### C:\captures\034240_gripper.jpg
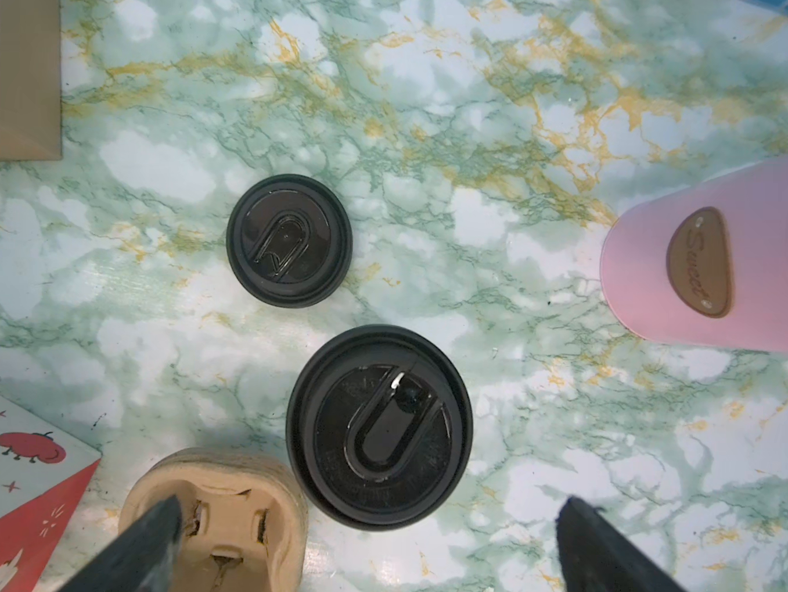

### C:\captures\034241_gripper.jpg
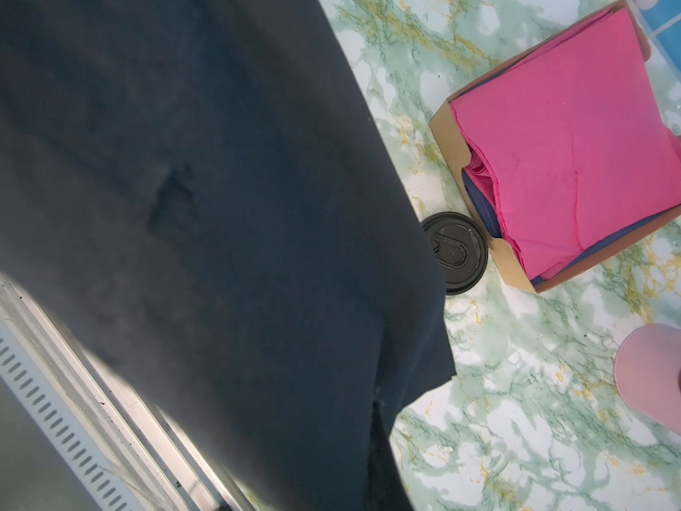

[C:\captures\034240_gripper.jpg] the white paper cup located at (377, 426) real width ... 8.5 centimeters.
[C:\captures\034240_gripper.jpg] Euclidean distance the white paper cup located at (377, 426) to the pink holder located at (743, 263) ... 20.4 centimeters.
